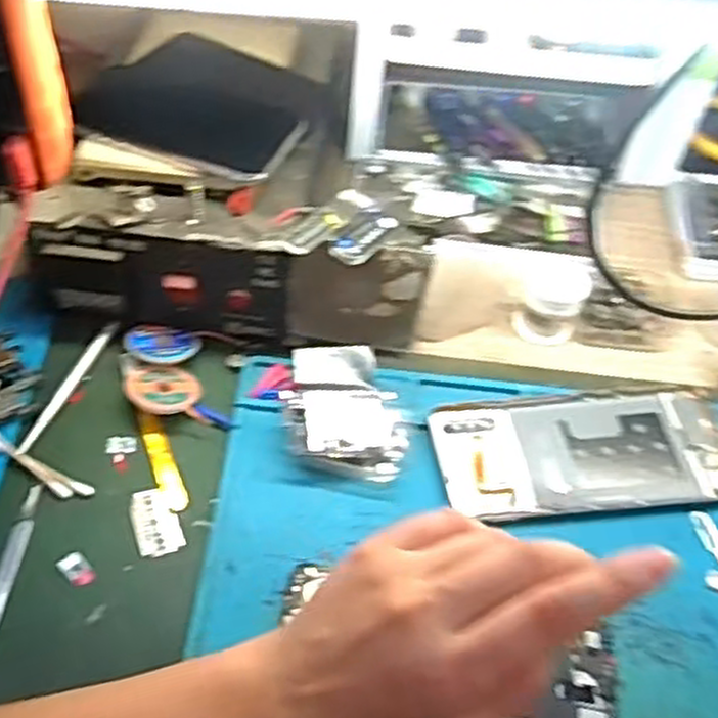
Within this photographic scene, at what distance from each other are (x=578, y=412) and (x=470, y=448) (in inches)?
2.79

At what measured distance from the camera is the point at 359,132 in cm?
63.9

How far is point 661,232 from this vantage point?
25.04 inches

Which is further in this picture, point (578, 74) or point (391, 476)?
point (578, 74)

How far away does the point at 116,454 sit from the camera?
1.496 ft

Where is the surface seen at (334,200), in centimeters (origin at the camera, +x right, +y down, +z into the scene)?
(-1.7, -9.1, 48.6)

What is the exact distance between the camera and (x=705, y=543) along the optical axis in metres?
0.459

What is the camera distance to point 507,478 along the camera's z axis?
18.45 inches

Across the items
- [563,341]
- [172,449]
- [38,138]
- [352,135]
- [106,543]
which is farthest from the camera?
[352,135]

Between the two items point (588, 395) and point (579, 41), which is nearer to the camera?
point (588, 395)

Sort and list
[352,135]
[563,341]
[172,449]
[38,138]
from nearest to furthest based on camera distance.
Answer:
[38,138] < [172,449] < [563,341] < [352,135]

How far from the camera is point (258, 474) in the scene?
0.459 m

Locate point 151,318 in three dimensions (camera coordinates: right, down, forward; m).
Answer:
(-0.133, -0.025, 0.504)

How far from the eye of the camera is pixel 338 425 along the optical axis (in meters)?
0.466

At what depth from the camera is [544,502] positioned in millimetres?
464

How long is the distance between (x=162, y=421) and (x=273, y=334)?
92mm

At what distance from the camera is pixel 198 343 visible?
0.511m

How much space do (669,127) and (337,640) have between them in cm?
47.4

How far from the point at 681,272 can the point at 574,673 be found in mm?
309

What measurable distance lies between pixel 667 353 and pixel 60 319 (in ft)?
1.290

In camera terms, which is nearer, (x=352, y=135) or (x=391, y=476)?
(x=391, y=476)

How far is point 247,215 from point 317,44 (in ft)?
0.590

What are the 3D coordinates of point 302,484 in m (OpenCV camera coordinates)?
(-0.034, 0.073, 0.461)
